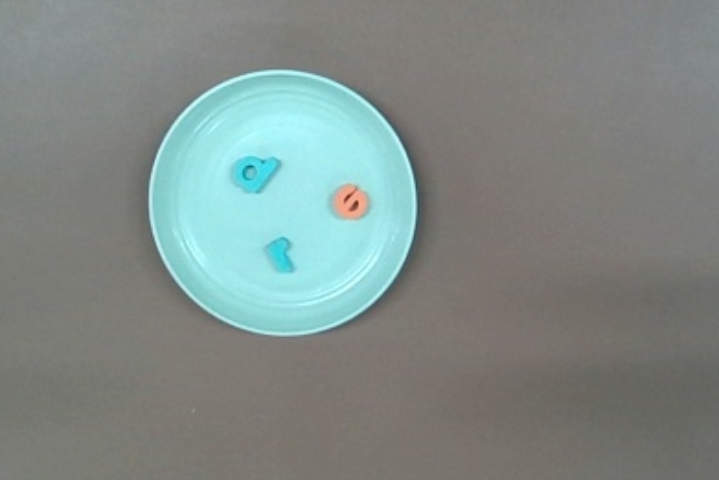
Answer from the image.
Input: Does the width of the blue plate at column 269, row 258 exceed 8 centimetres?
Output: yes
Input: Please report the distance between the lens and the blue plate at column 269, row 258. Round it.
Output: ~55 centimetres
